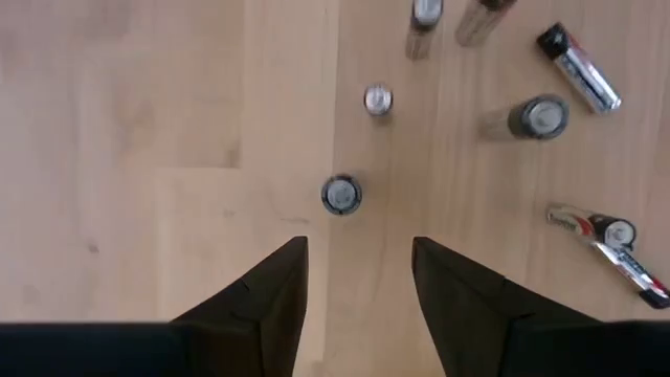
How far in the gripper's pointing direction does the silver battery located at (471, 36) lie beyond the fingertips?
around 2.3 inches
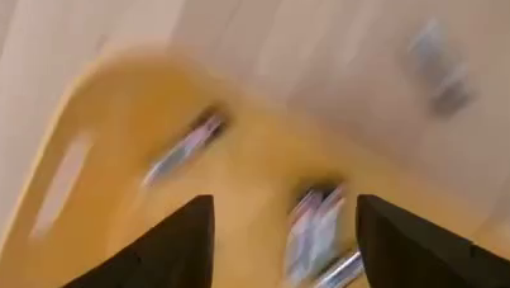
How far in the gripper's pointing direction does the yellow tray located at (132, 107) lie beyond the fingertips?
around 5.0 inches
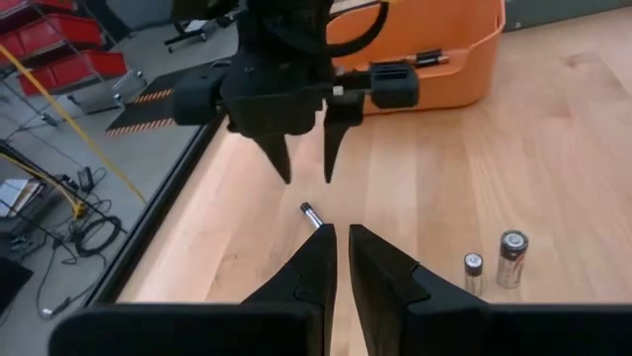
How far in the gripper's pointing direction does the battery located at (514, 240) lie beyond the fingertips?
around 2.7 inches
